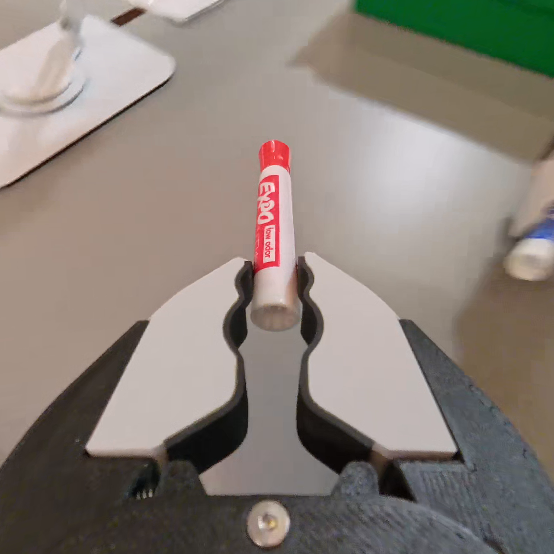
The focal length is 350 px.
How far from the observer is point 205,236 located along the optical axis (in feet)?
0.89

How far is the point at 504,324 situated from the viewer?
0.24 metres

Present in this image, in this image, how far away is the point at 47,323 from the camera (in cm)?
23.7

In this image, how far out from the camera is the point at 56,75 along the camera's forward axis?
344 millimetres

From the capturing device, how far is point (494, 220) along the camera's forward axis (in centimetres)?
28.3

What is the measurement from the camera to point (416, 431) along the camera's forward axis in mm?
66

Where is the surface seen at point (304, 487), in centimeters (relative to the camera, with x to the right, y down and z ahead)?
(1.6, 11.9, 19.3)

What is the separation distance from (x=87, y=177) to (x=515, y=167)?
1.220 ft

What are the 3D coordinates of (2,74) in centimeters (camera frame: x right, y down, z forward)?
(-27.4, -20.1, 35.3)

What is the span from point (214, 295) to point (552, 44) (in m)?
0.44

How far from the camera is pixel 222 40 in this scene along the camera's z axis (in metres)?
0.40

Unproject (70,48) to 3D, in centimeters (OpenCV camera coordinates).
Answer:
(-21.4, -23.7, 36.8)

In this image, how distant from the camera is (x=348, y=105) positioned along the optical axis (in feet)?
1.14

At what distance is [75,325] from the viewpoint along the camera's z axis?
23.6 centimetres
